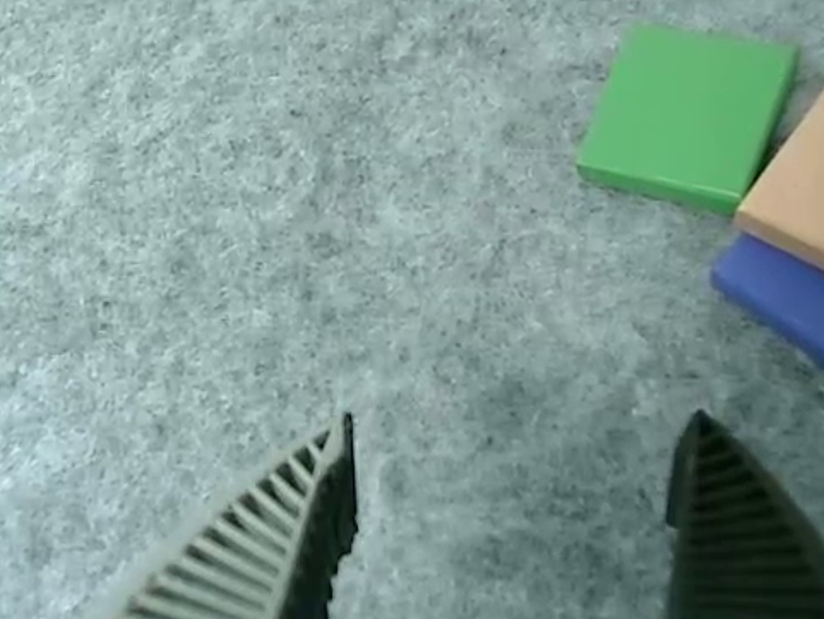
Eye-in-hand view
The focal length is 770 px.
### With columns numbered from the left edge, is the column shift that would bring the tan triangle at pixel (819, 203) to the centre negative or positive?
Negative.

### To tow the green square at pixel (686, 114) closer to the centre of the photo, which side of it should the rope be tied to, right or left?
Left.

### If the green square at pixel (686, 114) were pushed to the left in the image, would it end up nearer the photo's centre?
Yes.

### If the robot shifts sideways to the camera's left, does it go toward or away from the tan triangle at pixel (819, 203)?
Away from.

